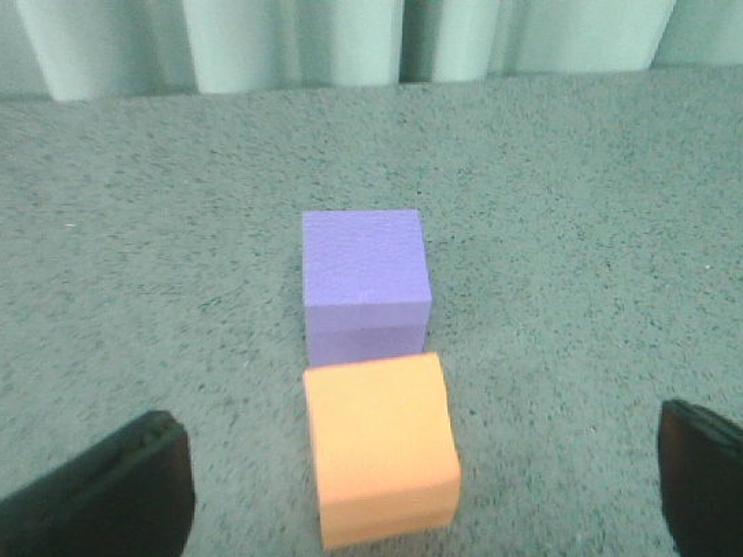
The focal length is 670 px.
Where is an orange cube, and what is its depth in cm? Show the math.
Position in the image: (381, 427)
Opposite edges: (372, 360), (395, 533)
Apparent span = √((395 - 372)² + (533 - 360)²) = 175 px
Physical span ≈ 7.6 cm
Distance = focal length · physical span / apparent span = 670 · 7.6 / 175 = 29.1 cm
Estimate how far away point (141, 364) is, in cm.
34.7
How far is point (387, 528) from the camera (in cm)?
29.1
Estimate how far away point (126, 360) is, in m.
0.347
